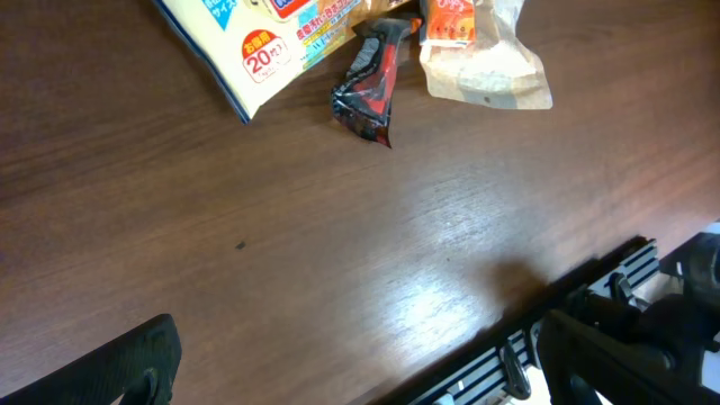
Prompt: fingers to the packet at x=488, y=73 how far
Measure in cm. Digits only.
Response: 36.4

